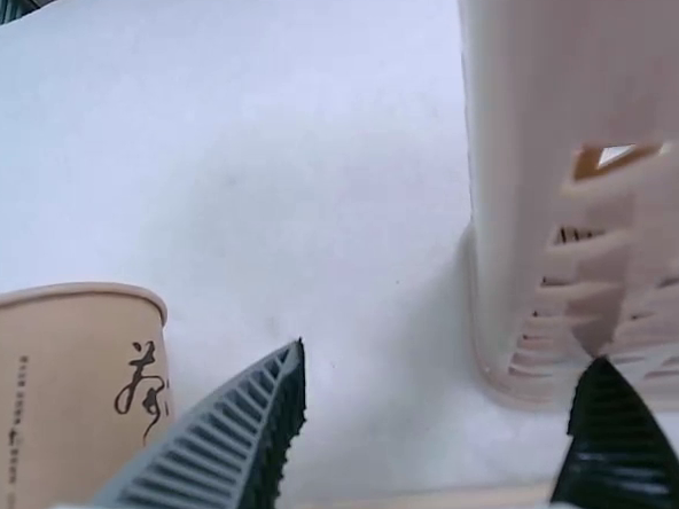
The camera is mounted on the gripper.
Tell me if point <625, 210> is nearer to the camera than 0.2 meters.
yes

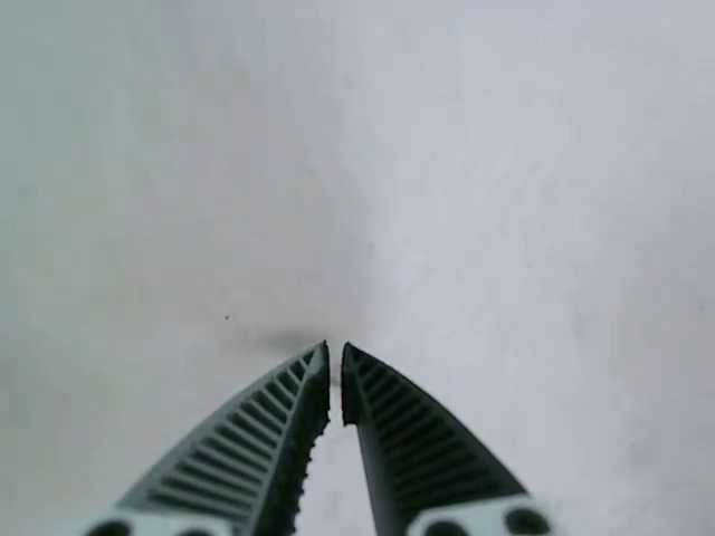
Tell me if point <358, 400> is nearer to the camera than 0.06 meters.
no

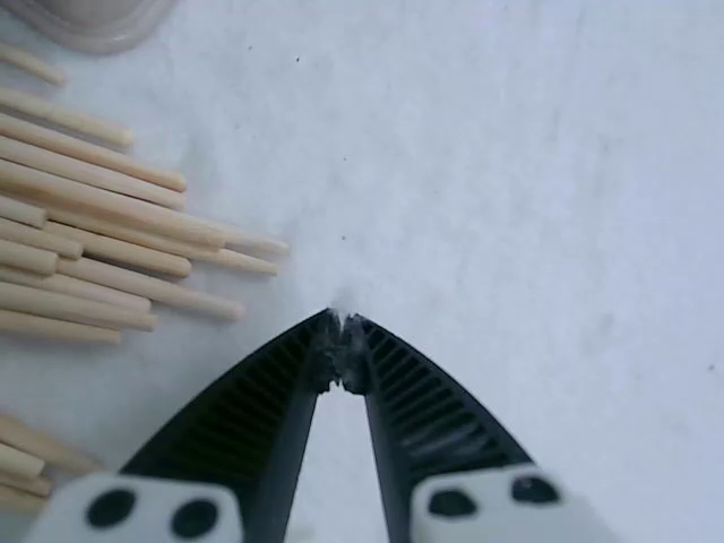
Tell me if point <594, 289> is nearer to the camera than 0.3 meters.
yes

